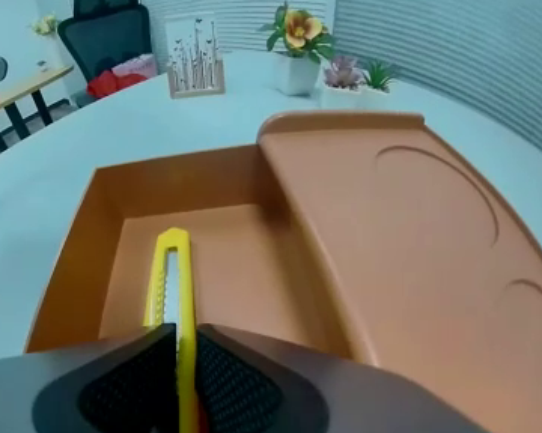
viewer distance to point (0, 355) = 0.068 m
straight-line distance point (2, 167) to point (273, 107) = 0.452 m
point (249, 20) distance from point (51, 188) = 1.014 m
